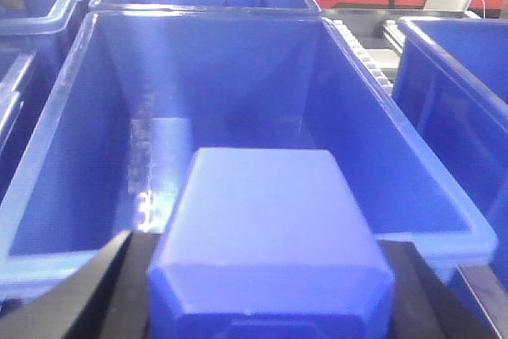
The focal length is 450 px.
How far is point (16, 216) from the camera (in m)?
0.296
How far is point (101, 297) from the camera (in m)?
0.086
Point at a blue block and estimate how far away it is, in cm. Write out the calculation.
Pixel: (268, 269)
Edge pixels: (148, 280), (392, 280)
Apparent span = 392 − 148 = 244 px
Real span ≈ 4.0 cm
Distance = focal length × real span ÷ apparent span = 450 × 4.0 ÷ 244 = 7.4 cm
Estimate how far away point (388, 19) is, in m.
1.204
